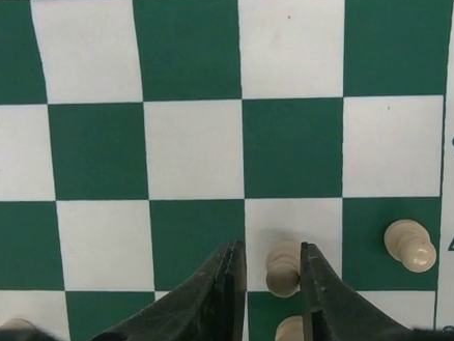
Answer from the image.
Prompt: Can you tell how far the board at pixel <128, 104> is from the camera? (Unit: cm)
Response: 16.6 centimeters

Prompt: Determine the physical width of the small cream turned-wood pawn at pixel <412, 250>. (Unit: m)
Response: 0.015 meters

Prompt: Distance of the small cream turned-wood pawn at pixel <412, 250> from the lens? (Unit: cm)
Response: 15.3 centimeters

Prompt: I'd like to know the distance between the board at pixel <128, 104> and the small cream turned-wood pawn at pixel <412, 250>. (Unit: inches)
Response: 4.5 inches

